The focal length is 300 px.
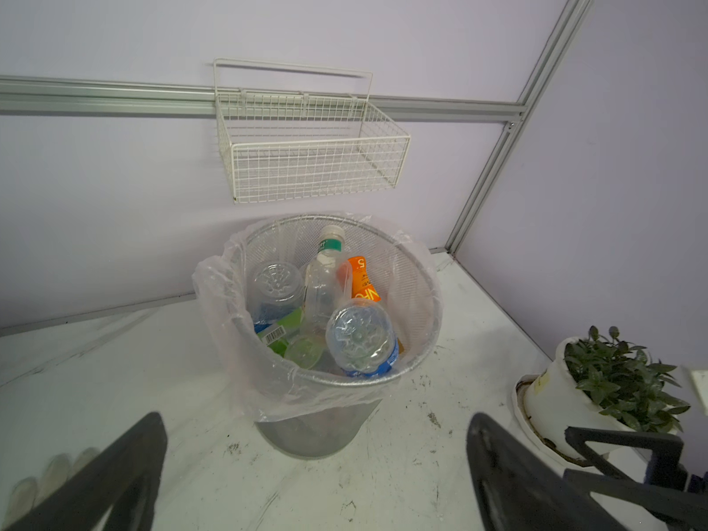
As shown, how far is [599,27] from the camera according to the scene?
0.629m

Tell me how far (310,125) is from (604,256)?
65.4 centimetres

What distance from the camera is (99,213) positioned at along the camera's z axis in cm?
46.0

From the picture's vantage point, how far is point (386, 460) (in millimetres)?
505

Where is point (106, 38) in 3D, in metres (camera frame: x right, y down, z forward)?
(-0.313, -0.270, 0.338)

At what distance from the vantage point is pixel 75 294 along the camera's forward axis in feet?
1.722

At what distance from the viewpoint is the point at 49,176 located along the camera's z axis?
39.6 cm

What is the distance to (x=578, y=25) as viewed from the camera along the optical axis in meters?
0.653

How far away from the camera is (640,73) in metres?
0.596

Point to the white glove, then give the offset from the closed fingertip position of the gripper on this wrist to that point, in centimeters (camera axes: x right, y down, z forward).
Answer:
[54,474], offset (-40.4, 22.2, 27.5)

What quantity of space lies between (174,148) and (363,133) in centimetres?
34.7

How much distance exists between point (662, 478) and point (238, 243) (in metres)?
0.464

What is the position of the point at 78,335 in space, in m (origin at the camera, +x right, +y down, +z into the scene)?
(-0.524, 0.124, 0.509)

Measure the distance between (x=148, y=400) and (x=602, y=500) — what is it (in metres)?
0.714

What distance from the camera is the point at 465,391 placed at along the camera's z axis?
0.635 meters

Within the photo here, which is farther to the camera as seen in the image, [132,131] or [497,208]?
[497,208]

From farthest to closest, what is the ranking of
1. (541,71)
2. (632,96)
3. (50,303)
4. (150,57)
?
(541,71), (632,96), (50,303), (150,57)

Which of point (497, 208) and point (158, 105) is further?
point (497, 208)
